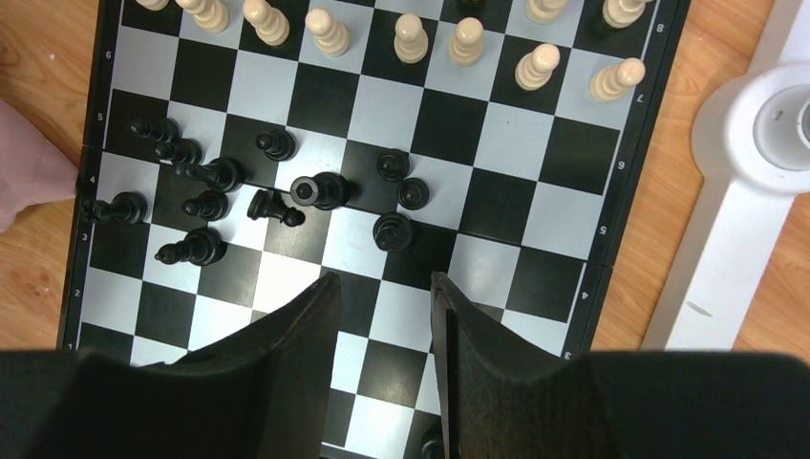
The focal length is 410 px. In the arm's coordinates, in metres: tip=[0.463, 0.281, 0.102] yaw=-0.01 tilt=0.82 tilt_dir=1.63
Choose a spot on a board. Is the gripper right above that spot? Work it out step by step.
Board: at (527, 158)
Going straight down, the gripper lands at: (398, 260)
Offset right in the image ≈ 0.063 m
Offset up in the image ≈ 0.050 m
Image right, in the arm's axes = (cos(yaw), sin(yaw)) = (cos(-0.01), sin(-0.01)) = (1.000, -0.010)
Image up, in the arm's axes = (-sin(yaw), cos(yaw)) = (0.010, 1.000)
Move = offset right * image right + offset up * image up = 0.063 * (1.000, -0.010) + 0.050 * (0.010, 1.000) = (0.064, 0.049) m
Target = tip + move = (0.463, 0.281) + (0.064, 0.049) = (0.527, 0.330) m
Distance to move = sqrt(0.064^2 + 0.049^2) = 0.081 m
Lined up (within 0.02 m)? 0.081 >= 0.02, so no
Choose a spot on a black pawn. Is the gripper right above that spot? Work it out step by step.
Black pawn: at (268, 207)
Going straight down, the gripper lands at: (398, 260)
Offset right in the image ≈ -0.062 m
Offset up in the image ≈ 0.026 m
Image right, in the arm's axes = (cos(yaw), sin(yaw)) = (cos(-0.01), sin(-0.01)) = (1.000, -0.010)
Image up, in the arm's axes = (-sin(yaw), cos(yaw)) = (0.010, 1.000)
Move = offset right * image right + offset up * image up = -0.062 * (1.000, -0.010) + 0.026 * (0.010, 1.000) = (-0.062, 0.027) m
Target = tip + move = (0.463, 0.281) + (-0.062, 0.027) = (0.401, 0.308) m
Distance to move = sqrt((-0.062)^2 + 0.027^2) = 0.068 m
Lined up (within 0.02 m)? 0.068 >= 0.02, so no
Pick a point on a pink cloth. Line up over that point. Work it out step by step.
Pink cloth: at (37, 172)
Going straight down, the gripper lands at: (398, 260)
Offset right in the image ≈ -0.183 m
Offset up in the image ≈ 0.045 m
Image right, in the arm's axes = (cos(yaw), sin(yaw)) = (cos(-0.01), sin(-0.01)) = (1.000, -0.010)
Image up, in the arm's axes = (-sin(yaw), cos(yaw)) = (0.010, 1.000)
Move = offset right * image right + offset up * image up = -0.183 * (1.000, -0.010) + 0.045 * (0.010, 1.000) = (-0.183, 0.047) m
Target = tip + move = (0.463, 0.281) + (-0.183, 0.047) = (0.280, 0.328) m
Distance to move = sqrt((-0.183)^2 + 0.047^2) = 0.189 m
Lined up already (within 0.02 m)? 0.189 >= 0.02, so no
